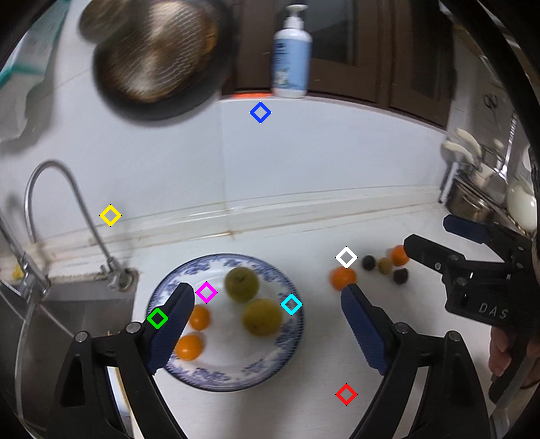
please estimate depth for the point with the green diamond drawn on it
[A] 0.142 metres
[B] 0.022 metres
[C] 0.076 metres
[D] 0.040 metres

[C] 0.076 metres

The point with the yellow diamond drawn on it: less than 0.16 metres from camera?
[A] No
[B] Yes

[A] No

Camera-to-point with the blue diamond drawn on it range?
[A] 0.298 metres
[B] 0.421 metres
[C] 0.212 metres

[A] 0.298 metres

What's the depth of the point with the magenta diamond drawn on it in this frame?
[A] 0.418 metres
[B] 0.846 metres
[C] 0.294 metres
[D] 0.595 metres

[C] 0.294 metres

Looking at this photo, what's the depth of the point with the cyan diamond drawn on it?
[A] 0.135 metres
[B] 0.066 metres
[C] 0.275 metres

[C] 0.275 metres

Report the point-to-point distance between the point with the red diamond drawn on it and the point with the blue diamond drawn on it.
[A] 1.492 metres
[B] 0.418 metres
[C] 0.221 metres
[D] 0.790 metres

[B] 0.418 metres

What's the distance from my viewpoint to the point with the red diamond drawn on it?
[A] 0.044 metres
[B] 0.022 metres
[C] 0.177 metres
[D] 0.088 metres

[C] 0.177 metres

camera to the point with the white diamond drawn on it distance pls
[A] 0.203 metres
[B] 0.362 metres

[B] 0.362 metres

